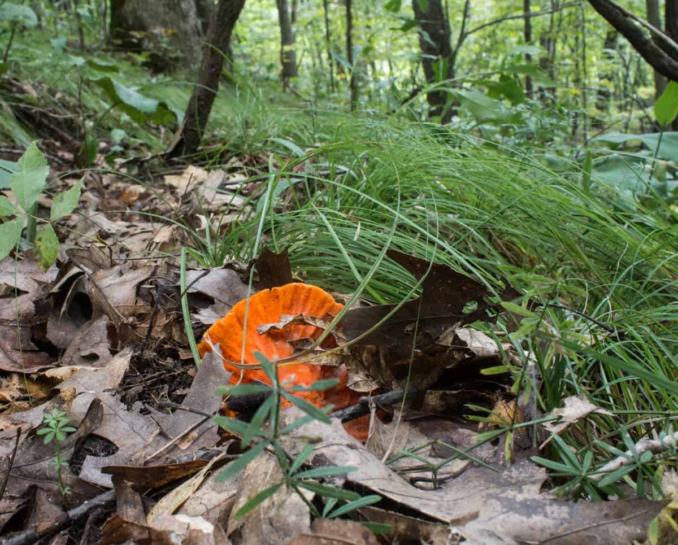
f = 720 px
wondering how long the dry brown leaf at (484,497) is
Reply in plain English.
16.5cm.
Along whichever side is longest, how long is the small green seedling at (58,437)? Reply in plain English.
4.5cm.
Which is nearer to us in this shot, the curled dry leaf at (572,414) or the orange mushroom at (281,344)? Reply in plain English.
It's the curled dry leaf.
